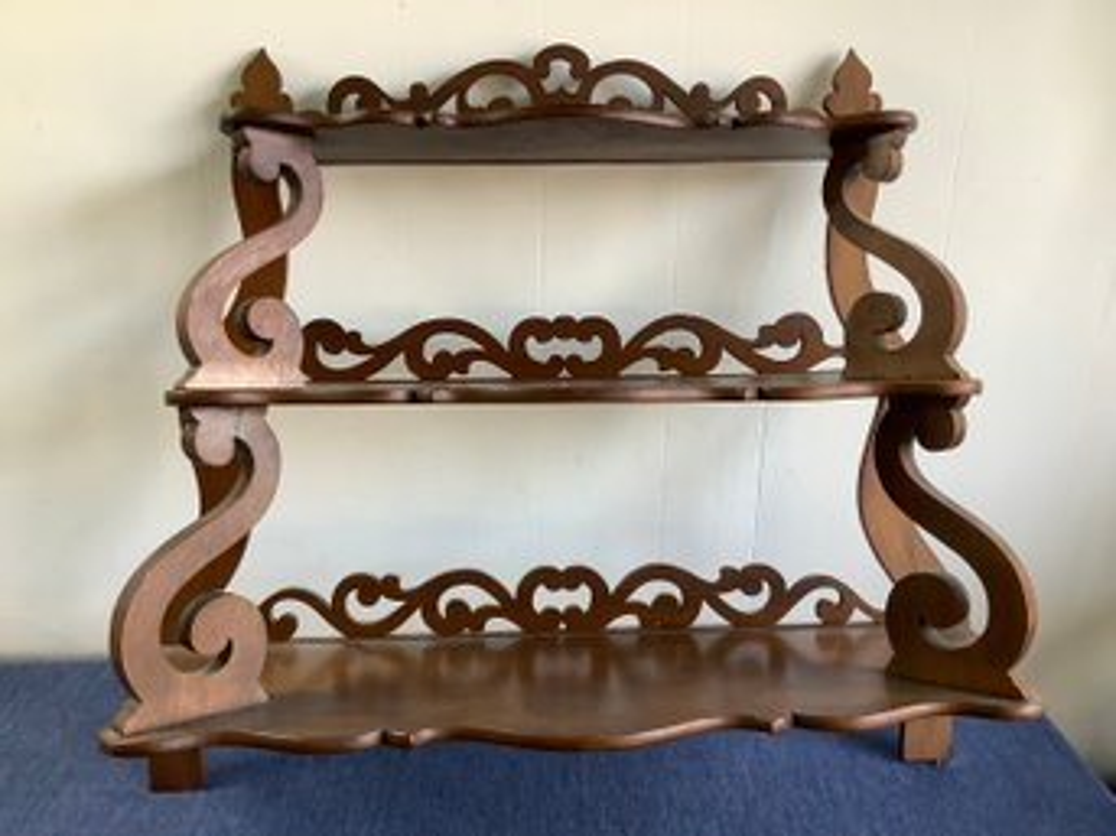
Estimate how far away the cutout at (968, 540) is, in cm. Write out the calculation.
Endpoints: (948, 398), (966, 692)
Physical span ≈ 23.6 cm
Span in pixels = √((966 - 948)² + (692 - 398)²) = 295 px
Focal length ≈ 1000 px
Depth = focal length · physical span / span in pixels = 1000 · 23.6 / 295 = 80.0 cm
